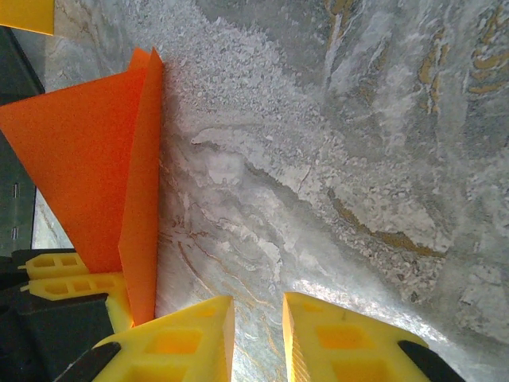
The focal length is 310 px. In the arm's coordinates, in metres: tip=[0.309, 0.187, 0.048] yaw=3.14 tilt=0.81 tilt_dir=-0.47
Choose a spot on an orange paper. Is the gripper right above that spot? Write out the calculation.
Orange paper: pixel (83, 139)
Spot straight below the gripper: (319, 276)
Offset right in the image ~ -0.120 m
Offset up in the image ~ 0.057 m
Image right, in the arm's axes = (cos(yaw), sin(yaw)) = (cos(3.14), sin(3.14)) = (-1.000, 0.002)
Image up, in the arm's axes = (-sin(yaw), cos(yaw)) = (-0.002, -1.000)
Move = offset right * image right + offset up * image up = -0.120 * (-1.000, 0.002) + 0.057 * (-0.002, -1.000) = (0.120, -0.057) m
Target = tip + move = (0.309, 0.187) + (0.120, -0.057) = (0.429, 0.130) m
Length of the move = sqrt(0.120**2 + (-0.057)**2) = 0.133 m
Lined up (within 0.02 m)? 0.133 >= 0.02, so no
